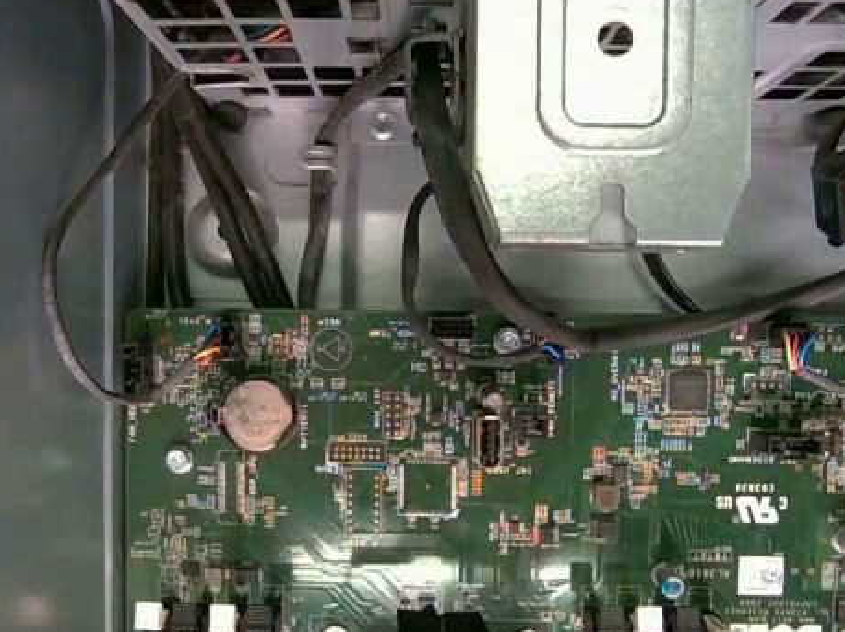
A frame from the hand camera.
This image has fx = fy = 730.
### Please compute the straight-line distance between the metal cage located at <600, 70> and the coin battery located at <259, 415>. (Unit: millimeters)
Approximately 128 millimeters

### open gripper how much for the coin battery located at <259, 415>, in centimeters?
Approximately 2.1 centimeters

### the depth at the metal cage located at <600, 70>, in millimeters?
Approximately 125 millimeters

